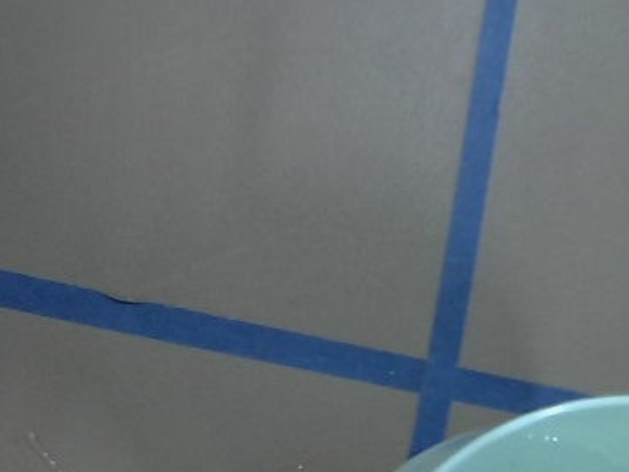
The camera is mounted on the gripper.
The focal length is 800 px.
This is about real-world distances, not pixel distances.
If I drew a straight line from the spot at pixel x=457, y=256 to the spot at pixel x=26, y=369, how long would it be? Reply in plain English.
As the crow flies, the spot at pixel x=457, y=256 to the spot at pixel x=26, y=369 is 125 mm.

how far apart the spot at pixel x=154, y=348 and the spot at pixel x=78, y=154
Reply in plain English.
In the real scene, the spot at pixel x=154, y=348 and the spot at pixel x=78, y=154 are separated by 57 mm, point to point.

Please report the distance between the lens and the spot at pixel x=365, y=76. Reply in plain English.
Relative to the camera, the spot at pixel x=365, y=76 sits at a depth of 237 mm.

